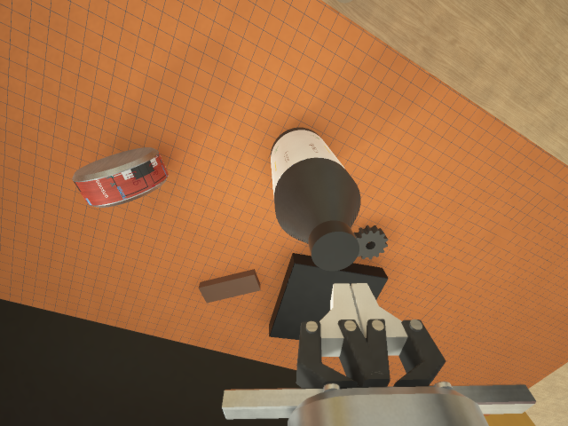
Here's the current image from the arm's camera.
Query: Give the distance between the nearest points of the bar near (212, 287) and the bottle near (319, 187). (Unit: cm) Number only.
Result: 15.3
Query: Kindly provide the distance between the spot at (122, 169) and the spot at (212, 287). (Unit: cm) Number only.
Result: 22.6
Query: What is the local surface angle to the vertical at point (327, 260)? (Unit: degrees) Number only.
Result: 90
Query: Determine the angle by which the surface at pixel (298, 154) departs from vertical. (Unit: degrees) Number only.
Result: 0
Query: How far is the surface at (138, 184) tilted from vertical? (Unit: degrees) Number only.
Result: 49
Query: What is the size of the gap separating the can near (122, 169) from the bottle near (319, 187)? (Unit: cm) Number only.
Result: 11.5
